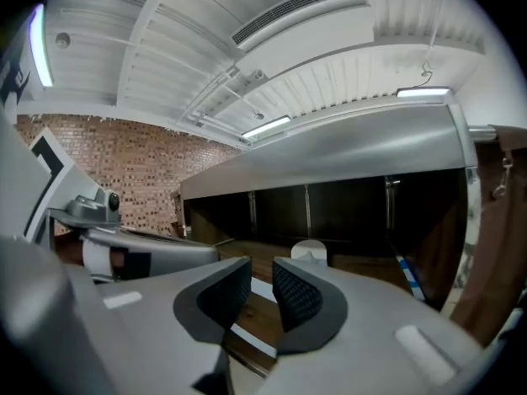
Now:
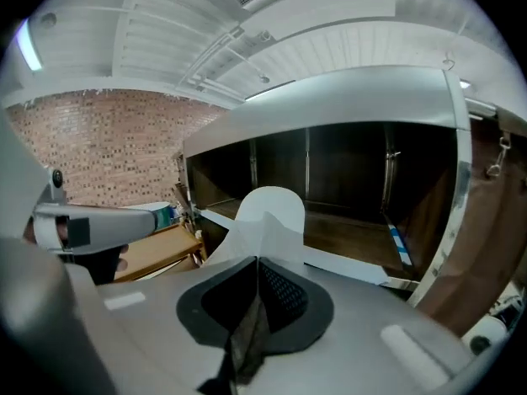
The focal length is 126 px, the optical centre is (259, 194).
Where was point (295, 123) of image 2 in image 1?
[298, 177]
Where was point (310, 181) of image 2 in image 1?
[311, 217]
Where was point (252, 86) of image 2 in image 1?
[248, 122]
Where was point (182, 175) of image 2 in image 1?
[179, 215]
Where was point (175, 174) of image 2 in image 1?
[172, 208]
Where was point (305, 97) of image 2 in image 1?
[308, 149]
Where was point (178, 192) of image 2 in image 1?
[175, 233]
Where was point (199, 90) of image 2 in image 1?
[198, 126]
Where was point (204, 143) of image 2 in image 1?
[201, 188]
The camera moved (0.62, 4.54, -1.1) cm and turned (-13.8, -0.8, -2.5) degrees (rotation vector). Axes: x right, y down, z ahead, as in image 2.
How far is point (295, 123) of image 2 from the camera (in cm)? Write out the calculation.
Same point in image 1: (298, 177)
Lens distortion: too large to triangulate
Depth ≈ 17.4 cm
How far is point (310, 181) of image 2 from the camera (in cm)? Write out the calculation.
Same point in image 1: (311, 217)
Lens distortion: small
With the camera's turn undone = (311, 217) rotated by (13.8, 0.8, 2.5) degrees = (312, 189)
Disparity in y = 189 - 181 = 8 px, too small to triangulate
Depth ≈ 60.2 cm
